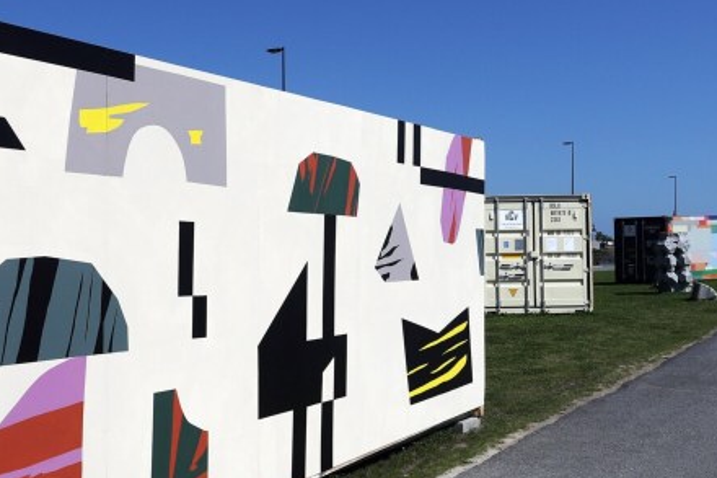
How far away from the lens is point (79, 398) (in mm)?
4154

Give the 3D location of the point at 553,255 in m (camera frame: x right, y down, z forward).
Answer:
(4.79, 0.42, 22.59)

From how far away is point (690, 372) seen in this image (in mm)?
12560

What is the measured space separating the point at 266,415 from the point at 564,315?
17.0m

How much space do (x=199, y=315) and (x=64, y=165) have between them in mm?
1304

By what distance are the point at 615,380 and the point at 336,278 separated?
22.0ft

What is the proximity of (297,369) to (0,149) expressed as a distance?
2703mm

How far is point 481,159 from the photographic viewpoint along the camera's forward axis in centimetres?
893

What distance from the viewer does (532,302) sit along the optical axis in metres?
22.4

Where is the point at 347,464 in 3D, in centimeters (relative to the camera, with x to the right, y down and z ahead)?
(-8, 166, 648)

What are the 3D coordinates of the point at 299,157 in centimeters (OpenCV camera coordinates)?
(-40, -54, 590)

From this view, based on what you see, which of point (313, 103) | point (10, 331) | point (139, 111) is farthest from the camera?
point (313, 103)

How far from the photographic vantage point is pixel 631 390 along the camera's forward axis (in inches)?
437

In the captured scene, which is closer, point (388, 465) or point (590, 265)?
point (388, 465)

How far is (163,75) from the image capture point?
15.4ft

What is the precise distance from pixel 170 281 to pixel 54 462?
1186 mm

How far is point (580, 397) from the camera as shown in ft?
34.9

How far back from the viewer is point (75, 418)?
4130 mm

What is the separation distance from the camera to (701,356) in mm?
14274

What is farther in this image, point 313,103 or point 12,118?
point 313,103

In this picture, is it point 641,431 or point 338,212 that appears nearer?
point 338,212

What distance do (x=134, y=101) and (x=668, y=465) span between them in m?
5.29

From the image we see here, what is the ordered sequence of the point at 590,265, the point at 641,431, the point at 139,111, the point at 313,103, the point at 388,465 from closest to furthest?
the point at 139,111 → the point at 313,103 → the point at 388,465 → the point at 641,431 → the point at 590,265
